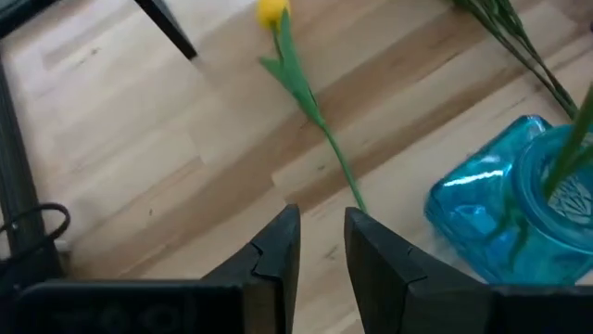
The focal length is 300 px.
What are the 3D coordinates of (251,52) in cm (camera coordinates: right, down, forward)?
(-4.7, -11.7, 30.1)

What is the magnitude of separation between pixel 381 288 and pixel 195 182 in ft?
0.77

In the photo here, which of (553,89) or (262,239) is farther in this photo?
(553,89)

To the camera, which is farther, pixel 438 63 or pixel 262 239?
pixel 438 63

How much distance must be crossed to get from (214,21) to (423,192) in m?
0.27

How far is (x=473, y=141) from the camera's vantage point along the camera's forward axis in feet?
0.77

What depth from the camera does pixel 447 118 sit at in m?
0.24

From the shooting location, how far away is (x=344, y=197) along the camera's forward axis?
0.24 m

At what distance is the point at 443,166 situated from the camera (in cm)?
23.4

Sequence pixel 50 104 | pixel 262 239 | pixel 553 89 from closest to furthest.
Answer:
pixel 262 239 < pixel 553 89 < pixel 50 104

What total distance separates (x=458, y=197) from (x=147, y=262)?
0.25 metres

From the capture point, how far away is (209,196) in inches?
10.58

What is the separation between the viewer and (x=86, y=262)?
27.6 centimetres

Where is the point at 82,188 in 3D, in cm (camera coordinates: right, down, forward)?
(-21.7, 2.0, 29.9)

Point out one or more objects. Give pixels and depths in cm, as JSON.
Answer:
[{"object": "blue vase", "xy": [501, 223], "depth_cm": 12.5}]

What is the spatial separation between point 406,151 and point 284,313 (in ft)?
0.65

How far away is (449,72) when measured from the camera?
254 mm

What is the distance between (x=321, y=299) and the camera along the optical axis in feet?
0.75
